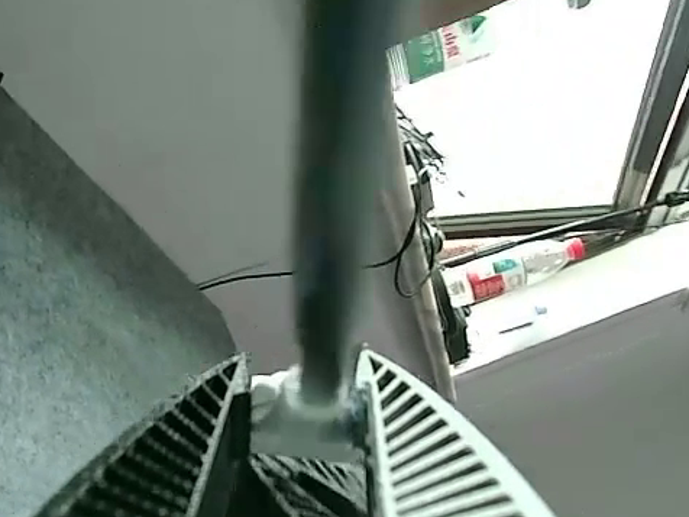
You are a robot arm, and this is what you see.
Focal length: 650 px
Does the spot at pixel (164, 31) appear closer to the camera than the small white plug @ (301, 414) in this picture?
(A) Yes
(B) No
=> B
Give the depth of the spot at pixel (282, 173) relative to the camera.
(A) 658 mm
(B) 187 mm
(C) 1233 mm
(D) 351 mm
=> A
I'd like the distance from the camera to the spot at pixel (47, 396).
(A) 369 mm
(B) 218 mm
=> A
Give me the depth of the spot at pixel (217, 23).
(A) 275 mm
(B) 494 mm
=> B
